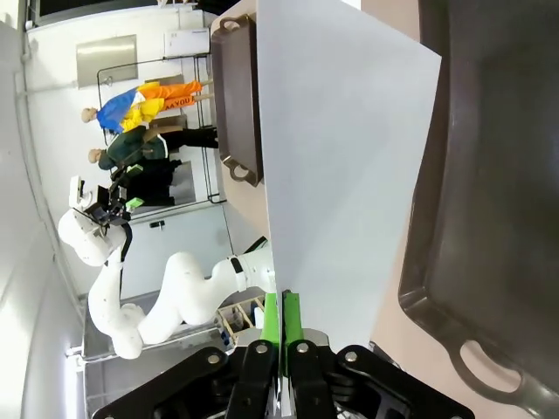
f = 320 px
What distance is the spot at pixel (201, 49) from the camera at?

Approx. 3553 millimeters.

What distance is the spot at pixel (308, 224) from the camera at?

Approx. 142 millimeters.

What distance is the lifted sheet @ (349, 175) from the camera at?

Approx. 146 millimeters.

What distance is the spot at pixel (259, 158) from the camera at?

Approx. 672 millimeters.

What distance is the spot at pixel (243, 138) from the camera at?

Approx. 762 millimeters.

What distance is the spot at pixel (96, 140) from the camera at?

Approx. 3579 millimeters.

